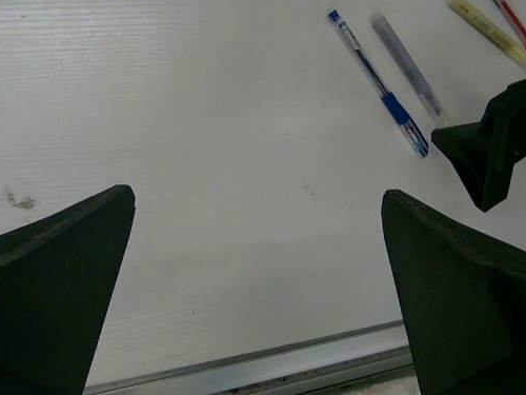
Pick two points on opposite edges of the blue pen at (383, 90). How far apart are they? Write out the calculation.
Physical size ≈ 14.8 cm
Endpoints: (331, 11), (426, 154)
Apparent size = sqrt((426 - 331)^2 + (154 - 11)^2) = 172 px
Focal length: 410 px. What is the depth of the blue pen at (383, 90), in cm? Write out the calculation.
Depth = focal length * physical size / apparent size = 410 * 14.8 / 172 = 35.3 cm
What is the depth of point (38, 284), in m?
0.091
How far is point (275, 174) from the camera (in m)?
0.329
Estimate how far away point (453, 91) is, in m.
0.373
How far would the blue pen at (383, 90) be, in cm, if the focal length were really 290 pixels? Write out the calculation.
Depth = focal length * physical size / apparent size = 290 * 14.8 / 172 = 25.0 cm
